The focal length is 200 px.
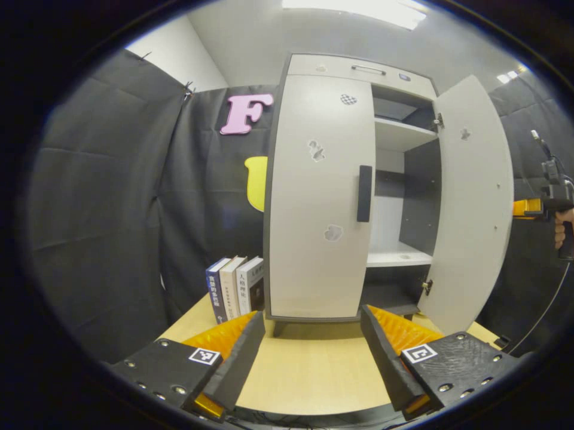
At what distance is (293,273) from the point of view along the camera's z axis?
0.504 m

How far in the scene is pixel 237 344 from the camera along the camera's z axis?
3.64 inches

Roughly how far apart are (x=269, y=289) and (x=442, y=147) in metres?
0.734

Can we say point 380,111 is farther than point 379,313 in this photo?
Yes

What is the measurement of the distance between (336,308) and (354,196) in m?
0.386

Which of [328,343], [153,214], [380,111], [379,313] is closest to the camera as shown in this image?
[379,313]

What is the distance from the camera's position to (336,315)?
510 millimetres

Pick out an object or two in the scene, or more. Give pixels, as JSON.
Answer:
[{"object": "shoe cabinet", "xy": [347, 71]}]

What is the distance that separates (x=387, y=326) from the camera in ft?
0.329

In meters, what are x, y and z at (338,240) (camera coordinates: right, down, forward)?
(0.134, 0.076, 0.483)

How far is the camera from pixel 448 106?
0.326 meters

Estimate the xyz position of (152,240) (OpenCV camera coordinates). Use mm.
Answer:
(-749, 157, 858)

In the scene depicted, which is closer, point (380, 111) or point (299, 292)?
point (299, 292)

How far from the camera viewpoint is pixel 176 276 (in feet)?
3.236

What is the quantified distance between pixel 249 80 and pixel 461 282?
2.524 meters

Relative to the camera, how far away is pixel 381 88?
446mm

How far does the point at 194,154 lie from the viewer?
99.5 cm

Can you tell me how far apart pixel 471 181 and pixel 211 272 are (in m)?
0.816
